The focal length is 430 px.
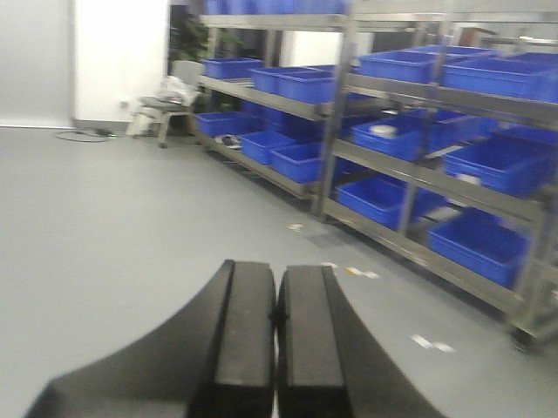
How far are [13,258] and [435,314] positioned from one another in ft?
6.136

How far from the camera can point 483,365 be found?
1607 mm

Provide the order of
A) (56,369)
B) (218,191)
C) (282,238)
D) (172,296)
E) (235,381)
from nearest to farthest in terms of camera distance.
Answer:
(235,381) → (56,369) → (172,296) → (282,238) → (218,191)

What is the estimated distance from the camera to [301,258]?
2.252 meters

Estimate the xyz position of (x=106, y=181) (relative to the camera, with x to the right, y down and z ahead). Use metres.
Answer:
(-1.122, -0.060, 3.001)

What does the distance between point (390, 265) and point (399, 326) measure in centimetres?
53.0

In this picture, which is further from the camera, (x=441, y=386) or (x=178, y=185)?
(x=178, y=185)

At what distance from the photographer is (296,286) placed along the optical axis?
102mm

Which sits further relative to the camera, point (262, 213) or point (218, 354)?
point (262, 213)

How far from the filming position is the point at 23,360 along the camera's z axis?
139.5cm

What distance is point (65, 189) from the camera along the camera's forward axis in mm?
2773

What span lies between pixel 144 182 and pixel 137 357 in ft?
10.179

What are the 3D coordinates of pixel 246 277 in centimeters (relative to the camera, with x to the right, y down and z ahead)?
(-0.6, 2.2, 10.9)

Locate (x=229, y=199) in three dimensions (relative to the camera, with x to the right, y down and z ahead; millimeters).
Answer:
(-265, 64, 2886)

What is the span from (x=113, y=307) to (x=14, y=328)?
0.337 metres

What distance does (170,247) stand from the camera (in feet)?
7.249

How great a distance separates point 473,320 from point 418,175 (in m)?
0.667

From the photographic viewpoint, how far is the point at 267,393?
0.073 m

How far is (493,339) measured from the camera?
1.764m

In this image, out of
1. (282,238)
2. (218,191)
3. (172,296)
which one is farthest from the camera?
(218,191)

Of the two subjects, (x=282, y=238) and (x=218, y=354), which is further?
(x=282, y=238)

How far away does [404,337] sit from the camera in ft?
5.606

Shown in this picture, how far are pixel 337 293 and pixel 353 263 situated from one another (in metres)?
2.218
